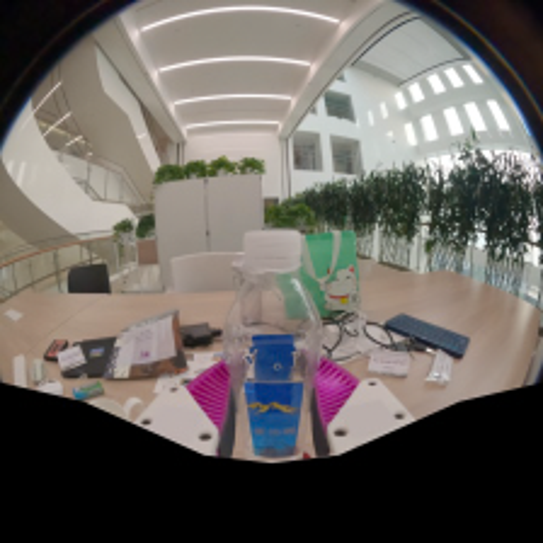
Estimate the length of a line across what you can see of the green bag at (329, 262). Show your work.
Actual size ≈ 23.9 cm
Endpoints: (329, 233), (329, 313)
Size in pixels = 313 - 233 = 80 px
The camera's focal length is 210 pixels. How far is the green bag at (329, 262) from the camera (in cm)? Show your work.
Distance from the camera = focal length × actual size / size in pixels = 210 × 23.9 / 80 = 62.7 cm
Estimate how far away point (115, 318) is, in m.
0.604
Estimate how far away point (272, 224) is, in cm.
301.0
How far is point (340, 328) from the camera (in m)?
0.487
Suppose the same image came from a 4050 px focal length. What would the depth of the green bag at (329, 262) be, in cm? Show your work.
Distance from the camera = focal length × actual size / size in pixels = 4050 × 23.9 / 80 = 1209.9 cm
